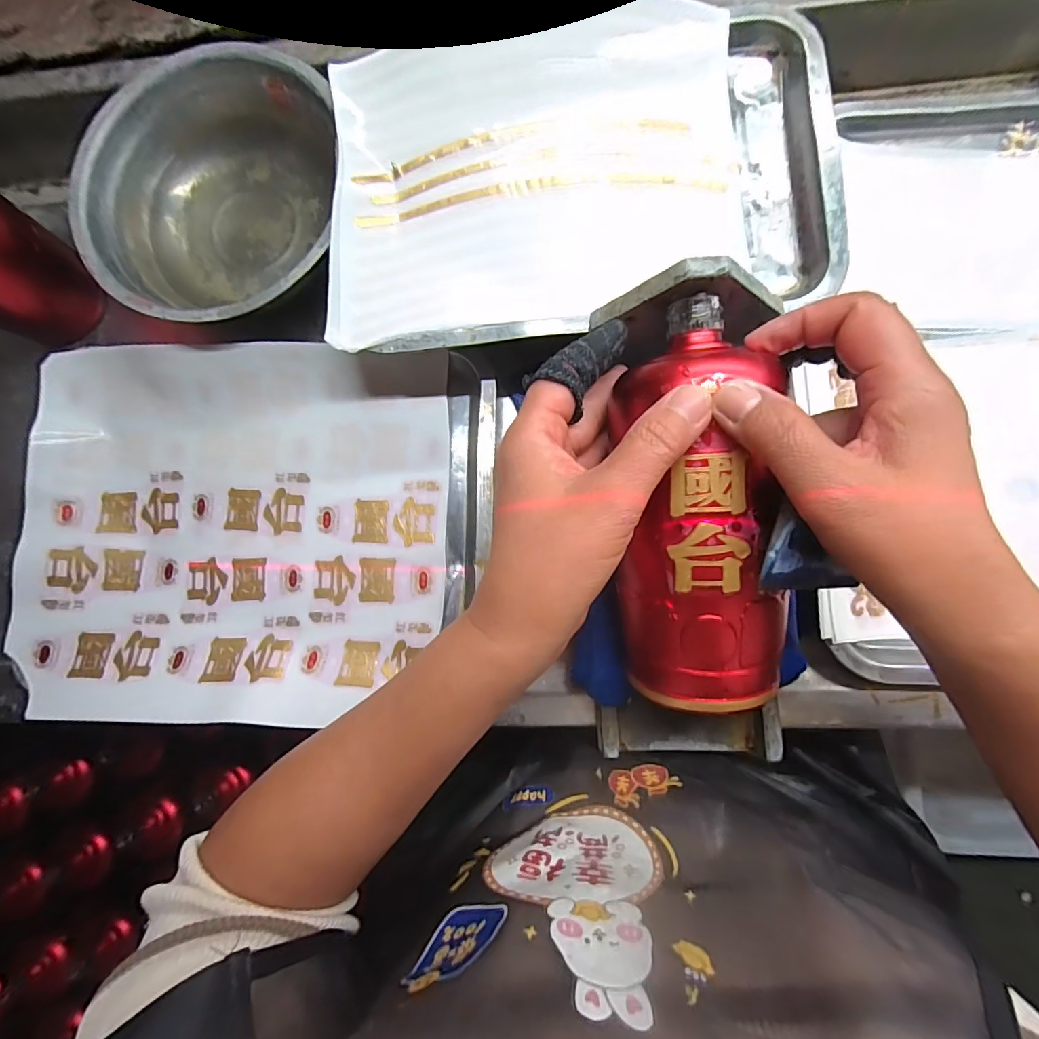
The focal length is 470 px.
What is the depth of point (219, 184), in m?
0.317
